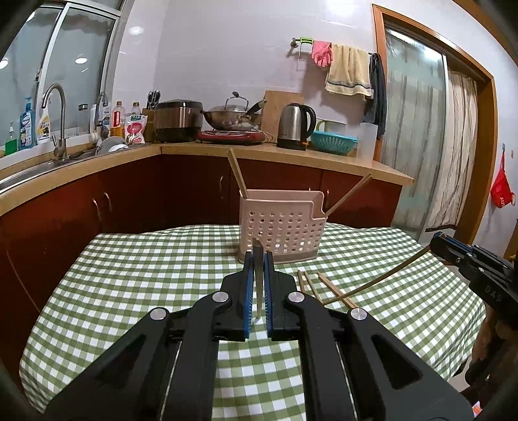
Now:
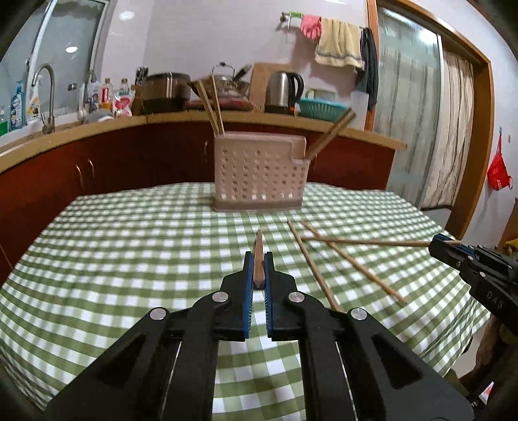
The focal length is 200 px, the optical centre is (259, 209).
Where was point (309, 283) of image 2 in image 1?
hidden
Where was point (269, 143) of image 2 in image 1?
[292, 205]
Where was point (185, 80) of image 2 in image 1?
[198, 108]
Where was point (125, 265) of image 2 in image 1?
hidden
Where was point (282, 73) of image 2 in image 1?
[295, 106]
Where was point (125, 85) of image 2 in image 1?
[137, 108]
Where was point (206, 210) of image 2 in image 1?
[232, 261]
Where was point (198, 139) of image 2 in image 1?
[213, 173]
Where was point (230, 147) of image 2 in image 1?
[256, 209]
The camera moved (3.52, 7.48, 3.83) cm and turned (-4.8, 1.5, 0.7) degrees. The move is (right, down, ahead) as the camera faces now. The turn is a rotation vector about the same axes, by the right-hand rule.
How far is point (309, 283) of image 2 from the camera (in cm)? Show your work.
Match in image 1: hidden, so can't triangulate
Depth by eye ≈ 23.3 cm
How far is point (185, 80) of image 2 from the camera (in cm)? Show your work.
Match in image 1: (198, 108)
Lens distortion: too large to triangulate
Depth by eye ≈ 86.9 cm
